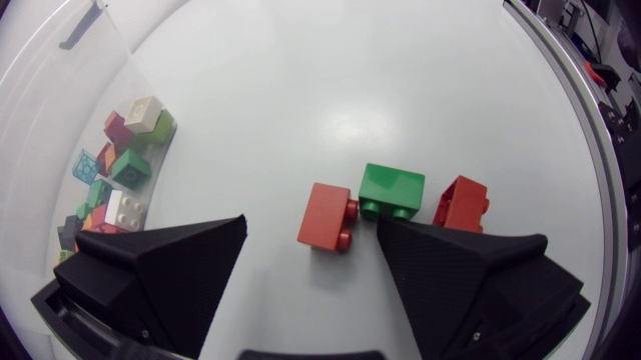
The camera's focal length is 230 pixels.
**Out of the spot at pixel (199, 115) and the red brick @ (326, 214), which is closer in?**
Looks like the red brick @ (326, 214).

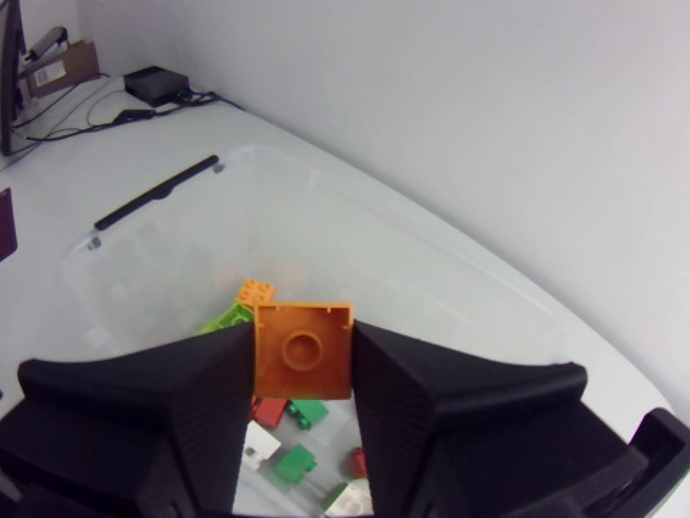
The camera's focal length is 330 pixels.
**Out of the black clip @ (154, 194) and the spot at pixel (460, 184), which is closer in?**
Looks like the black clip @ (154, 194).

